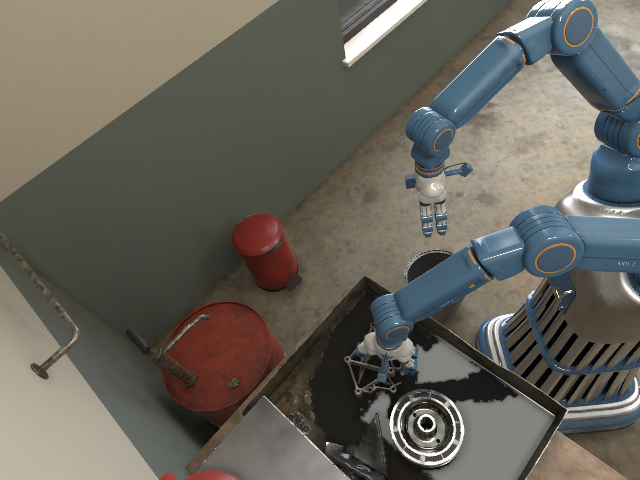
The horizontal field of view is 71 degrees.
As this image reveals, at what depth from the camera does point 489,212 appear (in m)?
2.385

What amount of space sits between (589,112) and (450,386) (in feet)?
7.644

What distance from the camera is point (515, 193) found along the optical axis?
2.425 meters

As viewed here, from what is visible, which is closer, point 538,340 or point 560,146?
point 538,340

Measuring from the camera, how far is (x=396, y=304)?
865 millimetres

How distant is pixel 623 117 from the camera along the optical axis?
938mm

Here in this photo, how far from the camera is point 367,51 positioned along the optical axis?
2.382 meters

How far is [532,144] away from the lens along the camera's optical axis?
8.522 ft

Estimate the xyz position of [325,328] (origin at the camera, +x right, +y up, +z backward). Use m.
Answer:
(0.015, -0.235, -1.188)

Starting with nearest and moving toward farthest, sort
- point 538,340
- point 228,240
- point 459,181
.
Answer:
point 538,340 → point 228,240 → point 459,181

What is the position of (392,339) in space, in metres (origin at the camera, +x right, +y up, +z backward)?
(0.144, -0.198, -0.888)

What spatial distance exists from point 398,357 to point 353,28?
199.0cm

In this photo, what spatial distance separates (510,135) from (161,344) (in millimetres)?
2297

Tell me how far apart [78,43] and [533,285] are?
206.7cm

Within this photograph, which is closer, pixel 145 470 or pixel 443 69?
pixel 145 470

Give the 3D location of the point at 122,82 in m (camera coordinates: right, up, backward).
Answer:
(-0.679, 0.541, -1.538)

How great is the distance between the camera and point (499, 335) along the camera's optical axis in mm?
1771

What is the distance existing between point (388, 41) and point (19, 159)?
195.6 cm

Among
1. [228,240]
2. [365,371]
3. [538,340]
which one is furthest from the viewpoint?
[228,240]

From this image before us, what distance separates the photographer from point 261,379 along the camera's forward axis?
57.18 inches

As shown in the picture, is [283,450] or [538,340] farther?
[538,340]

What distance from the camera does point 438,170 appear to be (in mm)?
897

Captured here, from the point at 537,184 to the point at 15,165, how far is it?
2375mm
